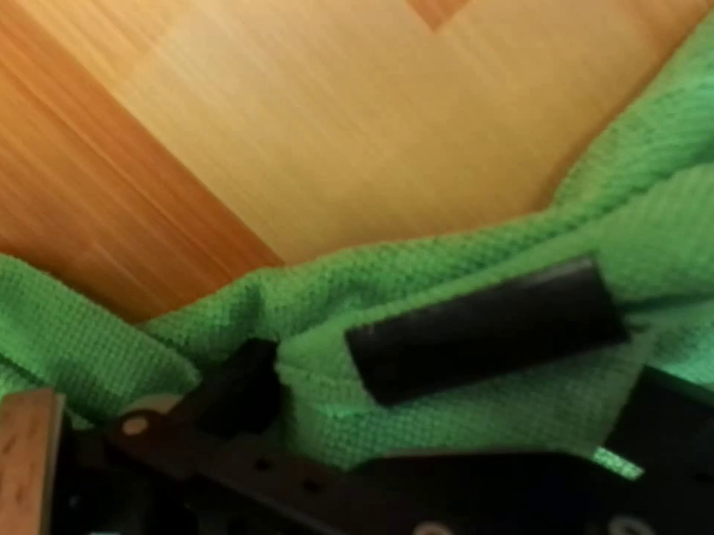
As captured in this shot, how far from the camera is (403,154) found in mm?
138

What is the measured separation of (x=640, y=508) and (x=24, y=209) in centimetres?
14.7

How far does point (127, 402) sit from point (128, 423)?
0.03m

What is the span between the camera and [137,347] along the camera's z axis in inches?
5.24

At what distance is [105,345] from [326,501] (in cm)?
8.1

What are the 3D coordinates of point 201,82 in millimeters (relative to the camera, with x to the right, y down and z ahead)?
(-38, -45, 131)

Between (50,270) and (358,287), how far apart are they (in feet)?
0.28

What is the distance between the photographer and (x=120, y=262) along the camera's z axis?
0.469 feet

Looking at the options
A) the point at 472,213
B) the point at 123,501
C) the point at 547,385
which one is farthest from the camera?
the point at 472,213

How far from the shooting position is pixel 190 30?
12.8cm

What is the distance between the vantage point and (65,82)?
0.13 meters

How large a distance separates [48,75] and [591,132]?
133mm

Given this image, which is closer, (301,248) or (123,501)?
(123,501)

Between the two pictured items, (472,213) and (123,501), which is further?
(472,213)

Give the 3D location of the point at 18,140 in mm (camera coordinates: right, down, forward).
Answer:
(-86, -32, 133)

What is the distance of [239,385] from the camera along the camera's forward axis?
118 millimetres

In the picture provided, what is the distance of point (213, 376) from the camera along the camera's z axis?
0.401 feet

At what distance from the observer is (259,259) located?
0.474ft

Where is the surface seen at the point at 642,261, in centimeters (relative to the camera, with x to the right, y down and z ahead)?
(5.5, -0.1, 11.1)

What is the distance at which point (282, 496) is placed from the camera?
0.08 metres

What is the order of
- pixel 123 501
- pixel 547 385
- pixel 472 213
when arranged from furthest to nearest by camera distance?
pixel 472 213, pixel 547 385, pixel 123 501

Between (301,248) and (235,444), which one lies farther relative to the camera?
(301,248)

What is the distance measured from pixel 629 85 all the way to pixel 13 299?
0.16m
